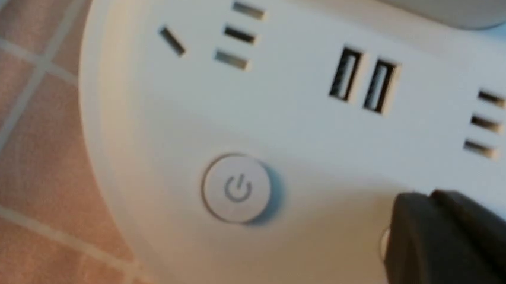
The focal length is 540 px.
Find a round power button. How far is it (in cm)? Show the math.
Pixel: (238, 188)
Opposite edges: (202, 186), (271, 191)
Size in pixels = √((271 − 202)² + (191 − 186)²) = 69 px
True size ≈ 1.5 cm
Depth = focal length × true size ÷ size in pixels = 540 × 1.5 ÷ 69 = 11.7 cm
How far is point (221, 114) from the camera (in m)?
0.12
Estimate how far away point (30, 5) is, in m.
0.14
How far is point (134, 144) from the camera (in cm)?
11.6
